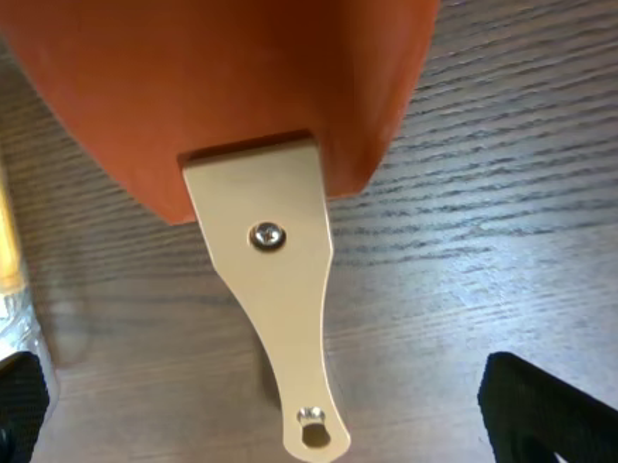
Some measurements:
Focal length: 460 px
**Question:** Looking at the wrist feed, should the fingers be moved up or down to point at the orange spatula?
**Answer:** up

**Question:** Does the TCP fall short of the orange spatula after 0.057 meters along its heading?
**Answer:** nope

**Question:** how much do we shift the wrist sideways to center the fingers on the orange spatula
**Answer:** left 0.008 meters

